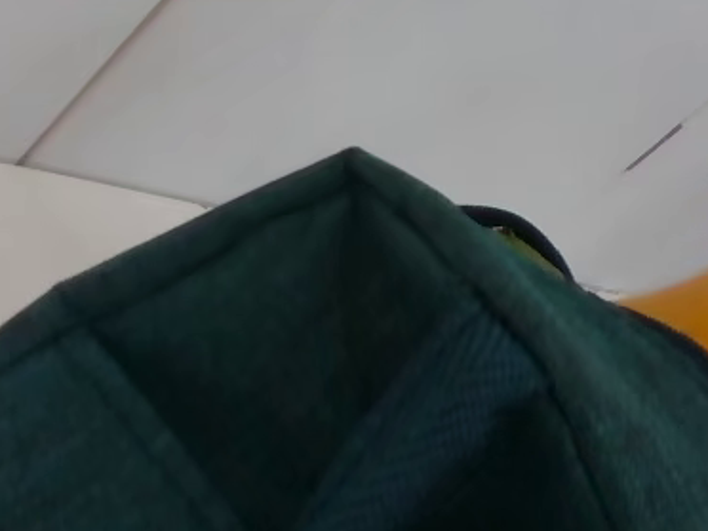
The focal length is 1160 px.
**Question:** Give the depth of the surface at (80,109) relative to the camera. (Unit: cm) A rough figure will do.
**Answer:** roughly 44 centimetres

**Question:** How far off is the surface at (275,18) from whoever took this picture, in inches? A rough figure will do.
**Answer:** roughly 17 inches

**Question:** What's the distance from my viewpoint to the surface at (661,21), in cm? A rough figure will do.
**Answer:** roughly 57 centimetres

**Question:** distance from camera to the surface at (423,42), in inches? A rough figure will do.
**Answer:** roughly 19 inches

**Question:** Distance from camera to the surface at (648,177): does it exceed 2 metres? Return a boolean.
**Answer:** false

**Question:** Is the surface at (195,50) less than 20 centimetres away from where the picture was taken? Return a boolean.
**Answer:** false

